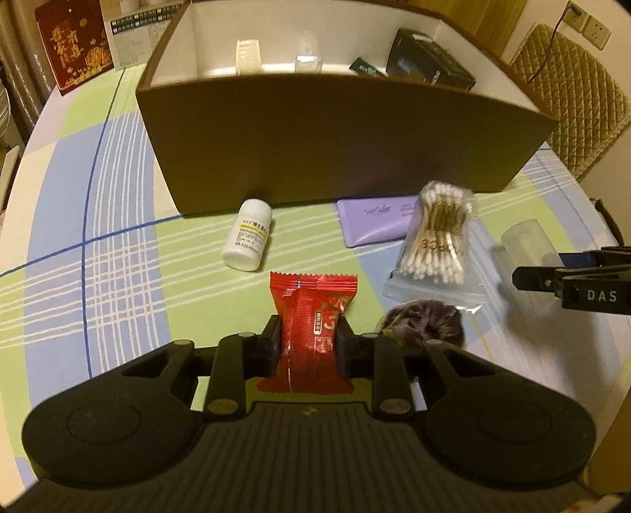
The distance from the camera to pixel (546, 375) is 18 cm.
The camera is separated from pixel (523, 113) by 17 cm.
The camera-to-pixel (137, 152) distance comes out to 25 cm.
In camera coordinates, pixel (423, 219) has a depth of 20 cm.
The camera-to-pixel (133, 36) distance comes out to 28 cm.
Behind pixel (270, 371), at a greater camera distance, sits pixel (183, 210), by 11 cm.
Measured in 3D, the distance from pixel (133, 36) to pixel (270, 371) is 47 cm.
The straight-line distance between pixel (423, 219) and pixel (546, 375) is 19 cm.
